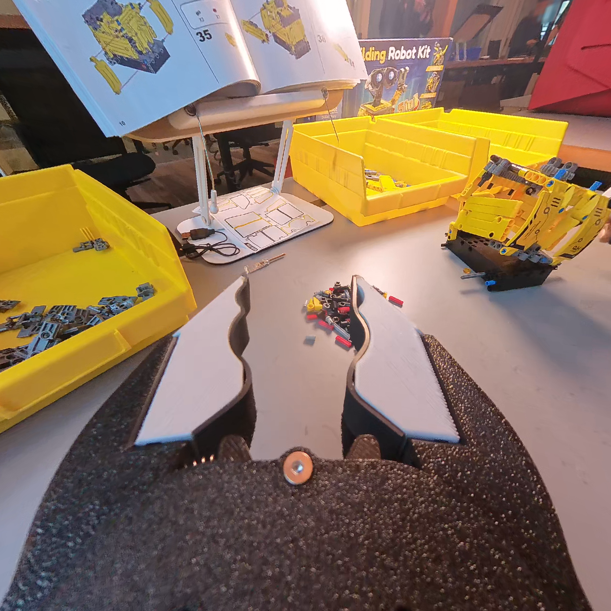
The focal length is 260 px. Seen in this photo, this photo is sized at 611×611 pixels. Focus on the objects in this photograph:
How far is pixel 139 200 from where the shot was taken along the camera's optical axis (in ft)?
7.466

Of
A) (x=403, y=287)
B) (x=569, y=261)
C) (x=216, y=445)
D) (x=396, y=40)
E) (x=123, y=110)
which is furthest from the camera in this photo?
(x=396, y=40)

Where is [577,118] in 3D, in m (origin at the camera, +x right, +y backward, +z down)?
(0.741, -0.700, -0.510)

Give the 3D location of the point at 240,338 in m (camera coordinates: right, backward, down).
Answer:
(-0.025, -0.098, 0.012)

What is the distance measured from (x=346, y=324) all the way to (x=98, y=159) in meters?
2.254

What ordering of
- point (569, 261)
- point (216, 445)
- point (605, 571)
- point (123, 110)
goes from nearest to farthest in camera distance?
point (216, 445) → point (605, 571) → point (123, 110) → point (569, 261)

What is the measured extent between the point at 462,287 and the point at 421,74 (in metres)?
0.564

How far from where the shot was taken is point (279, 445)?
0.588ft

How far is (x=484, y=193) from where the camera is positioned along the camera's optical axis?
1.012 ft

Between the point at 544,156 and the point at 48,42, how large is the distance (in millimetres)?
715

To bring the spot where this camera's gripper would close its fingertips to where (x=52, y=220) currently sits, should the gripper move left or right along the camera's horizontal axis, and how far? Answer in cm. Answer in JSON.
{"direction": "left", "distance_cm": 34.0}

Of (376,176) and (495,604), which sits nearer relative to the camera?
(495,604)

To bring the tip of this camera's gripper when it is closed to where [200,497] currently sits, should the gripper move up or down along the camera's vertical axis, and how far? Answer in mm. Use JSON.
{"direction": "down", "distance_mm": 50}

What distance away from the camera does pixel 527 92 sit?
133.1cm

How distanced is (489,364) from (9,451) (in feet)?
1.228

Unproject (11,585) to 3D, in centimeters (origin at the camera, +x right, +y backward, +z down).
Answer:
(-14.5, -12.6, 13.8)

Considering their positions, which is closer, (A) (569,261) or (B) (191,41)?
(B) (191,41)

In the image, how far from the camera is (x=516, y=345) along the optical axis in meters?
0.236

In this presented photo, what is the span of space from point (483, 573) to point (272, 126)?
7.886 feet

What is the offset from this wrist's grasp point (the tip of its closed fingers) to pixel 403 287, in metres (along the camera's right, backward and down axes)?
(0.114, -0.148, -0.007)

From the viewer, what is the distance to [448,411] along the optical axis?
6.7 centimetres

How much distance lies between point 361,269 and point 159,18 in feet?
0.968

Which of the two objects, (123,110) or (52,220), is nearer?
(123,110)

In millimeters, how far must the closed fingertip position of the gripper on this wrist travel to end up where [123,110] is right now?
220

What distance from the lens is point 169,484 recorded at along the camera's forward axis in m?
0.050

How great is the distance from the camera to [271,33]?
0.911ft

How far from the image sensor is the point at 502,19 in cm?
185.9
